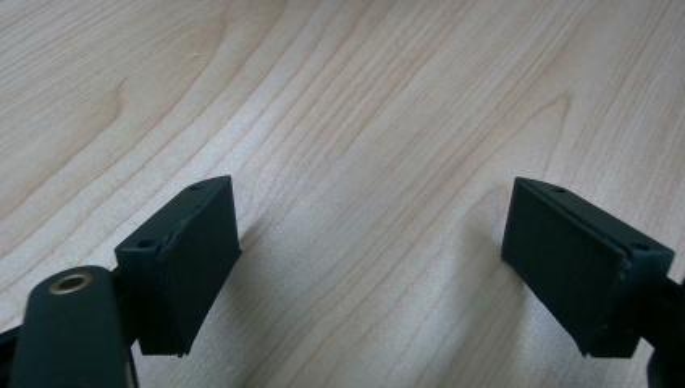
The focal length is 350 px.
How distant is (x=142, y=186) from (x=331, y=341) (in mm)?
77

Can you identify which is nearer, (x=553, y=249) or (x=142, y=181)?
(x=553, y=249)

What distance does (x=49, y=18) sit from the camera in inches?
5.77

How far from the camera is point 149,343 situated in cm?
6.8

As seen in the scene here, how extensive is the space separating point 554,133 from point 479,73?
0.035 meters

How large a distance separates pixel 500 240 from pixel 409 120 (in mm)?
50

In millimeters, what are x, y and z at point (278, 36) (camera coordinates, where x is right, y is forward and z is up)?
(-26, 142, 64)

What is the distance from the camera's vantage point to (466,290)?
9.8cm

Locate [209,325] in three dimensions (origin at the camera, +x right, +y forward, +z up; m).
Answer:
(-0.036, 0.094, -0.035)

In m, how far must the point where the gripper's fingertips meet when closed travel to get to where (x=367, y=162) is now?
0.018

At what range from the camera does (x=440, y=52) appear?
138mm

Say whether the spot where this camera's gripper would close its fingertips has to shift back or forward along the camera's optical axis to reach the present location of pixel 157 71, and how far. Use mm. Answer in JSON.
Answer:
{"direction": "forward", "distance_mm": 20}

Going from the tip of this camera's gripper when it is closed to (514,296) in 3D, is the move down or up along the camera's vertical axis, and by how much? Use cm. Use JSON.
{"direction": "down", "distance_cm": 2.1}

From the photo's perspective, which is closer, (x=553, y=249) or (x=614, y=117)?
(x=553, y=249)

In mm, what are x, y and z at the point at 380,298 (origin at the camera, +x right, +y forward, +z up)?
(10, 97, -29)

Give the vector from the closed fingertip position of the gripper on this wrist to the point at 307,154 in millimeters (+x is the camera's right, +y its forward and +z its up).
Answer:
(-21, 4, 21)

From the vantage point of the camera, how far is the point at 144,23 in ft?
0.477

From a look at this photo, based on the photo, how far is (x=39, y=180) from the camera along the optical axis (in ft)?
0.372

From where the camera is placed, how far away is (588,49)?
0.457ft

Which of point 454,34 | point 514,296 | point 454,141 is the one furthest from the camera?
point 454,34

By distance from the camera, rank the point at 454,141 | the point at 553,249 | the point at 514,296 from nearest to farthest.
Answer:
the point at 553,249
the point at 514,296
the point at 454,141

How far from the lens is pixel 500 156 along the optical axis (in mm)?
117

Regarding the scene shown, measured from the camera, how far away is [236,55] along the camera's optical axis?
0.450 ft

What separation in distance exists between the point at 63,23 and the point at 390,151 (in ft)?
0.482

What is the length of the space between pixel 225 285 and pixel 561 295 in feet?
0.270

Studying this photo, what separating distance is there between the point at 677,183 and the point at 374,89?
0.104 meters

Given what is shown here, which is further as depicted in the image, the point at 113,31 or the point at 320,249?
the point at 113,31
